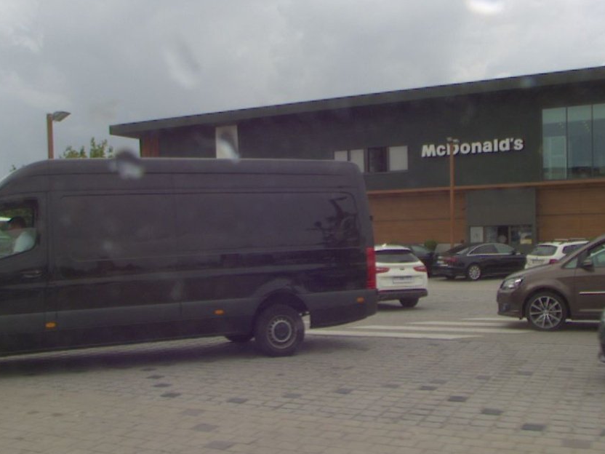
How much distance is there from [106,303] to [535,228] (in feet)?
106

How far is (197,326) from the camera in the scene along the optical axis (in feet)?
30.1

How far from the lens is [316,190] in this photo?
9967 millimetres

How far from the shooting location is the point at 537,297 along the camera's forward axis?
39.5ft

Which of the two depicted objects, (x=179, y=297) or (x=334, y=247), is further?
(x=334, y=247)

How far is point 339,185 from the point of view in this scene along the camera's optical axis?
33.6ft

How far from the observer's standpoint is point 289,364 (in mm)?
8941

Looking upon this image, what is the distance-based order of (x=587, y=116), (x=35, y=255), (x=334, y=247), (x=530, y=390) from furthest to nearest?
(x=587, y=116)
(x=334, y=247)
(x=35, y=255)
(x=530, y=390)

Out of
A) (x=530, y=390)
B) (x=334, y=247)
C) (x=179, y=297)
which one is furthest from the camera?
(x=334, y=247)

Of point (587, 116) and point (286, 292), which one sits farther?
point (587, 116)

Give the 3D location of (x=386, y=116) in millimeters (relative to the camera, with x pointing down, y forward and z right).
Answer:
(-6139, 42139, 4838)

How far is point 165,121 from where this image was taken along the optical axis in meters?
46.8

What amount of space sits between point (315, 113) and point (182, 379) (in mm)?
35864

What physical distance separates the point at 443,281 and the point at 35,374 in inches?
876

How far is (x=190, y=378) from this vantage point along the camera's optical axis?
26.6 feet

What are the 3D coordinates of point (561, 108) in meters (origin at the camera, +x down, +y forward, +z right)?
(-5.96, 38.19, 13.51)

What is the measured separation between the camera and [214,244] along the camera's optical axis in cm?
931

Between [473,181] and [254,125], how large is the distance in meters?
14.4

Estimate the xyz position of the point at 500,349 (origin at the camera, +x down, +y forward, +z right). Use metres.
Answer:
(1.65, 10.02, 2.76)

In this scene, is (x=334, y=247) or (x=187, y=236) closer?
(x=187, y=236)

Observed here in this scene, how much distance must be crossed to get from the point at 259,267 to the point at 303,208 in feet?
3.33

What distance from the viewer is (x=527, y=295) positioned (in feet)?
39.1

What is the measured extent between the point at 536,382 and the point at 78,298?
5360 mm
